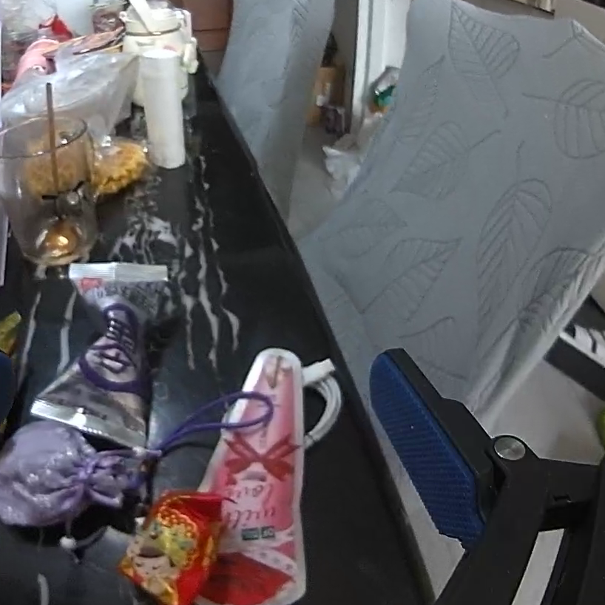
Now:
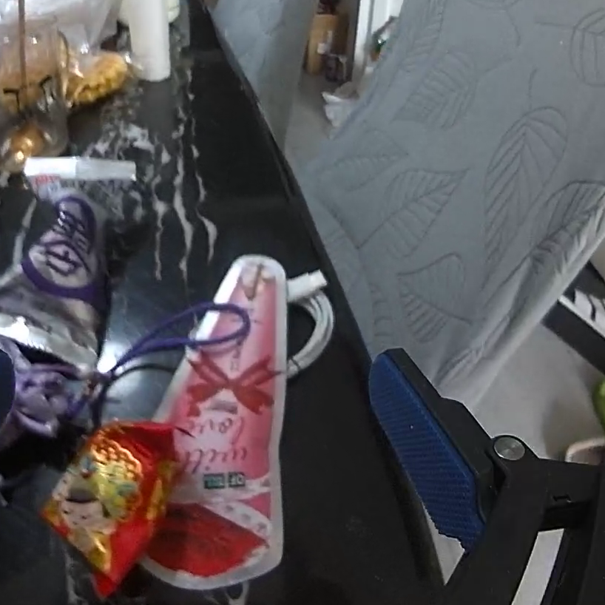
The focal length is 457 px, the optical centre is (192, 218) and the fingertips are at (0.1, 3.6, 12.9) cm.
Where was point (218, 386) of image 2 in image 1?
[250, 460]
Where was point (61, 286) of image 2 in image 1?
[114, 382]
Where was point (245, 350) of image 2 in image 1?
[270, 430]
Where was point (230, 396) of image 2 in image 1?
[260, 468]
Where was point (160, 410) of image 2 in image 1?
[204, 480]
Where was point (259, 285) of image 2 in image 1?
[279, 374]
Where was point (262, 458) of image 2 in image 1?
[287, 514]
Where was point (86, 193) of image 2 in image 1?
[128, 298]
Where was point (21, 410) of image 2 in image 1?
[92, 487]
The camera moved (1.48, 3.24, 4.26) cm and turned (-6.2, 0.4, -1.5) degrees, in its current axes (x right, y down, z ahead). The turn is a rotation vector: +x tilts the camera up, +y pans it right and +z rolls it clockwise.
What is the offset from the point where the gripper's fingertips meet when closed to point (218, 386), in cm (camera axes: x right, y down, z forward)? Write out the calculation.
Match in image 1: (250, 460)
Lens distortion: too large to triangulate
Estimated depth: about 18.1 cm
Right of the camera: about 1.1 cm
Down from the camera: about 7.0 cm
From the fingertips = (right, down, depth) - fingertips = (1.1, 7.0, 18.1) - (0.1, 3.6, 12.9) = (1.0, 3.4, 5.2) cm
Between the fingers? no
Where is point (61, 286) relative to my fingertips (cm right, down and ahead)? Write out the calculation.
Match in image 1: (114, 382)
Lens distortion: small
Without the rotation = (114, 382) rotated by (6.2, -0.4, 1.5) degrees = (110, 326)
Shift in x = 110 - 61 = 49 px
Pixels from centre = 110 - 192 = -82 px
Depth = (focal length * move right - pixels from centre * move ahead) / shift = (457 * 1.48 - (-82) * 4.26) / 49 = (676.36 - (-349.32)) / 49 = 1025.68 / 49 = 20.9 cm
Right of the camera: about -6.2 cm
Down from the camera: about 3.2 cm
From the fingertips = (right, down, depth) - fingertips = (-6.2, 3.2, 20.9) - (0.1, 3.6, 12.9) = (-6.3, -0.4, 8.0) cm
Between the fingers? no
